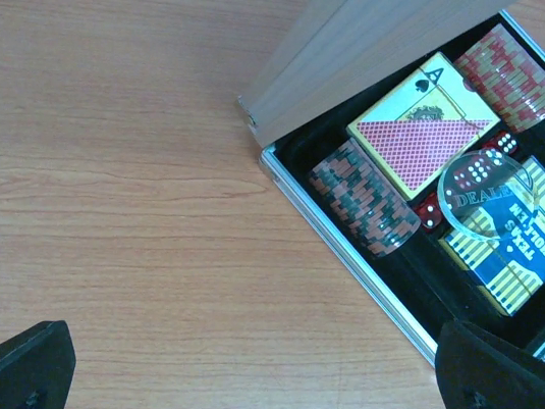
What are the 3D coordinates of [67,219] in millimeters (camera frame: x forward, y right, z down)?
(253, -134, 10)

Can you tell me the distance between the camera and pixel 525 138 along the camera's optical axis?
0.295 m

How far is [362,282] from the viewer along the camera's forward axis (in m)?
0.266

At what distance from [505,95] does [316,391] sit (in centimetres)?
23.5

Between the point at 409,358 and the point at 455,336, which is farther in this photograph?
the point at 409,358

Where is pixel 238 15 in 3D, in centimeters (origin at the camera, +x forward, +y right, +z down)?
(29.6, -2.5, -14.1)

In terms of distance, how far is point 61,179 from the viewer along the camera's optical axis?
25.6 cm

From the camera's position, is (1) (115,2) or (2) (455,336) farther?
(1) (115,2)

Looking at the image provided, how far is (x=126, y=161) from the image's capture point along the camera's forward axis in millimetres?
265

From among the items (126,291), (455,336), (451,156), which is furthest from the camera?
(451,156)

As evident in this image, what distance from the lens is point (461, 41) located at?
11.38 inches

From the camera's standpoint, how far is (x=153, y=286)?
25.4 centimetres

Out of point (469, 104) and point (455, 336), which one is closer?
point (455, 336)

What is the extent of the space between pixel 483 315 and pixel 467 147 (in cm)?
11.1

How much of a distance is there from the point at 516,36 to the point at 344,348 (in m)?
0.249

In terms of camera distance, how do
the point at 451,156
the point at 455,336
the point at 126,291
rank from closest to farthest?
the point at 455,336 → the point at 126,291 → the point at 451,156

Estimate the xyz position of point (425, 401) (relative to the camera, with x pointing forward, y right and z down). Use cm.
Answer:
(26.7, 10.1, 13.0)

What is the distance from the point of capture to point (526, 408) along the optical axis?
0.224 ft

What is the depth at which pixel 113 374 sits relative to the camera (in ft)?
0.791

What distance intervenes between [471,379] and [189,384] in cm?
20.3

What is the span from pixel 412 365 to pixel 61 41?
0.330 m

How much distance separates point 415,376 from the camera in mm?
269

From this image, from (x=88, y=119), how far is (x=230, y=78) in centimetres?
10.4
